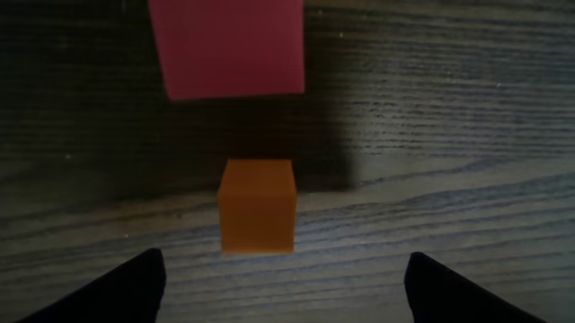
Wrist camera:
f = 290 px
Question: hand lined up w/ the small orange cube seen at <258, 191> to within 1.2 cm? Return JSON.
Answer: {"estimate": false}

